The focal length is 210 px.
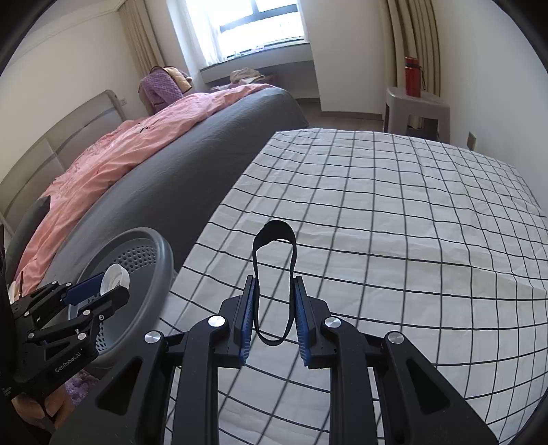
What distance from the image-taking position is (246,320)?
0.268 ft

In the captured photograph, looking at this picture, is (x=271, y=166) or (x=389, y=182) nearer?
(x=389, y=182)

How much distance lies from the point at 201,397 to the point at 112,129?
2.603 meters

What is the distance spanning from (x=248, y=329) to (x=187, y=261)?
0.695 feet

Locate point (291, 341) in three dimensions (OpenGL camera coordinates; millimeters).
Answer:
(17, -107, -181)

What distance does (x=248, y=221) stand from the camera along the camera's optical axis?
0.297 m

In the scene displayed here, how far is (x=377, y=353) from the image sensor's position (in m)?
0.062

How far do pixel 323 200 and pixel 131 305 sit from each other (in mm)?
473

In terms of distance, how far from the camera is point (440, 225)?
0.726 feet

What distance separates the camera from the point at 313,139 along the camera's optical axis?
45.6 centimetres

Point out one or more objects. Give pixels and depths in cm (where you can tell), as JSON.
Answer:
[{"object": "checked sheet", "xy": [393, 223], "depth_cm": 24.5}, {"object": "black elastic band", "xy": [274, 239]}]

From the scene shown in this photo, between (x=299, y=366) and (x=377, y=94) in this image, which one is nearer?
(x=299, y=366)

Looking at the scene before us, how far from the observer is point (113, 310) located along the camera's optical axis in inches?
4.87

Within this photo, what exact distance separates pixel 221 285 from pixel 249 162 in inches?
24.32

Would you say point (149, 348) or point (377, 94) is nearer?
point (149, 348)

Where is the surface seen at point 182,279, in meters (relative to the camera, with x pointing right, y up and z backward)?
(-0.119, -0.064, -0.249)

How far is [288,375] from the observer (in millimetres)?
158

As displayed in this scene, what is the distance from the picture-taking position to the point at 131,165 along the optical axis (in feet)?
1.686
